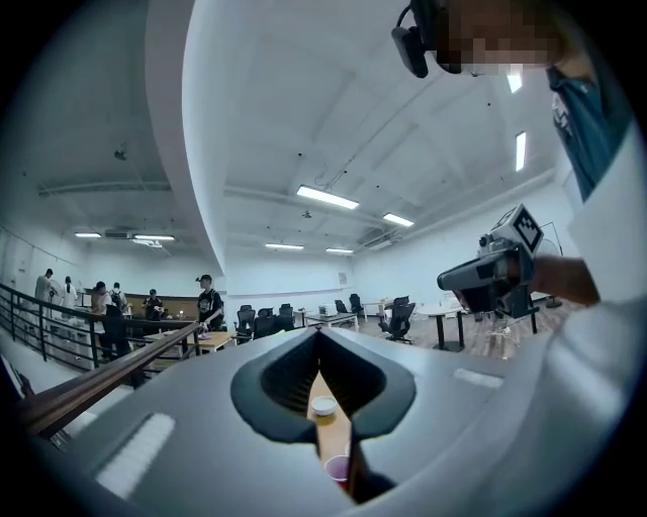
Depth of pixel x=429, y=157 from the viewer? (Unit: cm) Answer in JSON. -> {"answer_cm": 269}
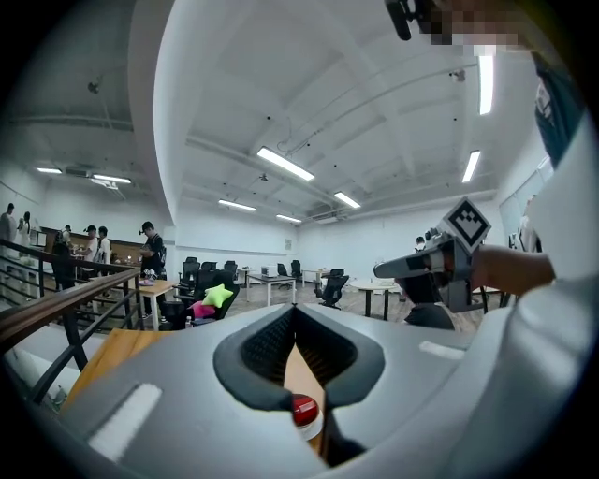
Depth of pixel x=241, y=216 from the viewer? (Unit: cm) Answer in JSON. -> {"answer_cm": 574}
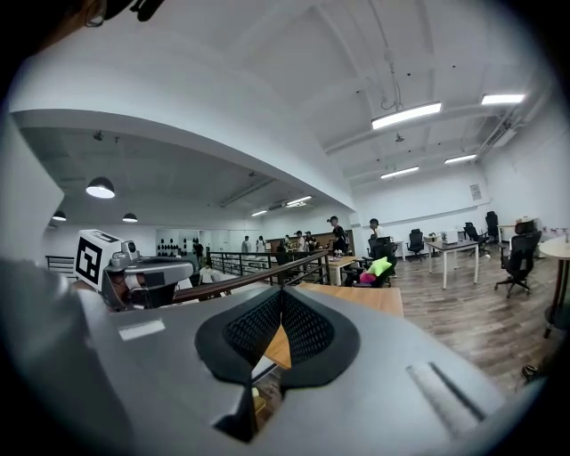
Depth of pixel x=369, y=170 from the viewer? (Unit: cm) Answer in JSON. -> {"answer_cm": 402}
